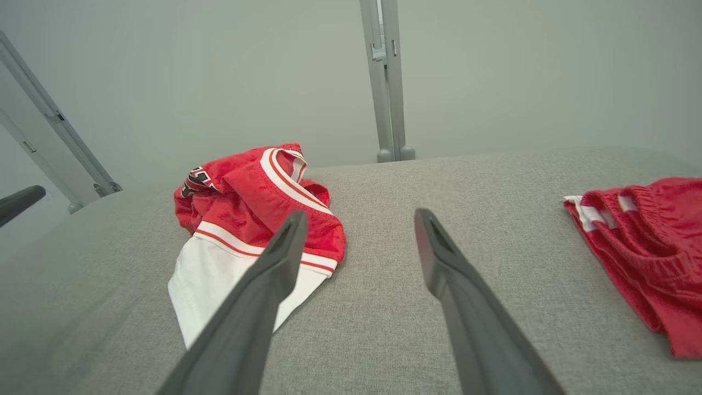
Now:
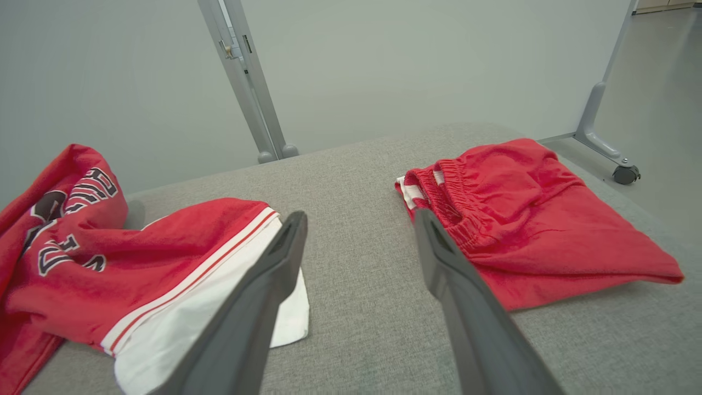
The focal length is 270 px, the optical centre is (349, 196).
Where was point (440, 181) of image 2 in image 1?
[626, 208]
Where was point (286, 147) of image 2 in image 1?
[405, 147]
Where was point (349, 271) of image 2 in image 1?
[521, 280]
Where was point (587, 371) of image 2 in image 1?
out of view
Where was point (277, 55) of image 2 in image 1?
[418, 59]
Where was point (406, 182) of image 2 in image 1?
[583, 202]
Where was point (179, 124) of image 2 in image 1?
[317, 115]
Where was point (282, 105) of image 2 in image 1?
[411, 107]
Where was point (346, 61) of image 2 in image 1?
[487, 69]
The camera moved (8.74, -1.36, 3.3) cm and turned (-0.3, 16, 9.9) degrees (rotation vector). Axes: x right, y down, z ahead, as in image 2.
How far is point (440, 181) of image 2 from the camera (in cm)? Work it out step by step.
Match in image 1: (626, 208)
Lens distortion: too large to triangulate
Depth: about 25.5 cm
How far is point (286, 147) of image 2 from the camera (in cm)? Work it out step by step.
Match in image 1: (405, 147)
Lens distortion: small
Without the rotation = (405, 147) rotated by (0.3, -16, -9.9) degrees = (320, 144)
Parallax in x = 320 - 286 = 34 px
Pixels from centre = 320 - 349 = -29 px
Depth = (focal length * move right - pixels from centre * move ahead) / parallax = (270 * 8.74 - (-29) * 3.3) / 34 = (2359.8 - (-95.7)) / 34 = 2455.5 / 34 = 72.2 cm
